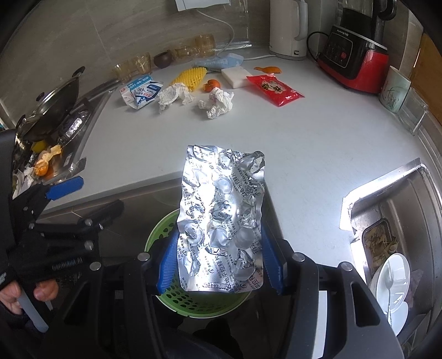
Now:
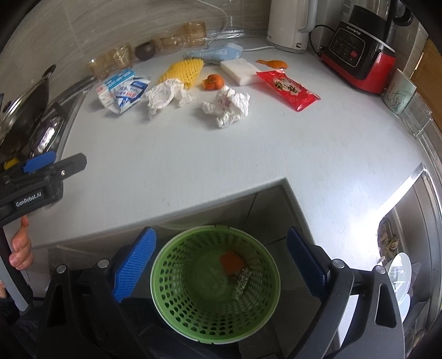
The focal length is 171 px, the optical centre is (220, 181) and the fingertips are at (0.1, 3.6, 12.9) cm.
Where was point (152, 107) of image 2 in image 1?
[161, 103]
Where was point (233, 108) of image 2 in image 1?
[218, 103]
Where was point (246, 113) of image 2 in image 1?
[229, 107]
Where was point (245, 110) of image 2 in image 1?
[227, 105]
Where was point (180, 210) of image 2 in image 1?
[170, 174]
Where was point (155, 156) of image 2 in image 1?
[159, 138]
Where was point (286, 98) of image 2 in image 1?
[270, 97]
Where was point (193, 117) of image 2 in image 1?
[192, 112]
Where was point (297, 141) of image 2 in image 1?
[271, 130]
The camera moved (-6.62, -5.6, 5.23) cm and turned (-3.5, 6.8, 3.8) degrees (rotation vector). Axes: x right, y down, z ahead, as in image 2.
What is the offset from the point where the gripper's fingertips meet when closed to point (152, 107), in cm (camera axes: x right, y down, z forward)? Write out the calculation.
In image 1: (161, 103)
Lens distortion: too large to triangulate
Depth ≈ 25.4 cm
Right of the camera ≈ -11.5 cm
Down from the camera ≈ -12.8 cm
Offset = (right, down, depth) - fingertips = (-11.5, -12.8, 25.4) - (0.1, 3.6, 12.9) = (-11.6, -16.4, 12.5) cm
Between the fingers? no
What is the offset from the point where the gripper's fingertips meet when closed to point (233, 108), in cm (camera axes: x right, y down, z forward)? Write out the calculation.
In image 1: (218, 103)
Lens distortion: small
Corrected for the turn = (218, 103) rotated by (3.5, -6.8, -3.8) degrees = (191, 90)
Parallax in x = 191 - 233 = -42 px
Pixels from centre = 191 - 220 = -29 px
Depth = (focal length * move right - pixels from centre * move ahead) / parallax = (171 * (-6.62) - (-29) * 5.23) / (-42) = (-1132.02 - (-151.67)) / (-42) = -980.35 / (-42) = 23.3 cm
Right of the camera ≈ 1.9 cm
Down from the camera ≈ -10.8 cm
Offset = (right, down, depth) - fingertips = (1.9, -10.8, 23.3) - (0.1, 3.6, 12.9) = (1.8, -14.4, 10.4) cm
Between the fingers? no
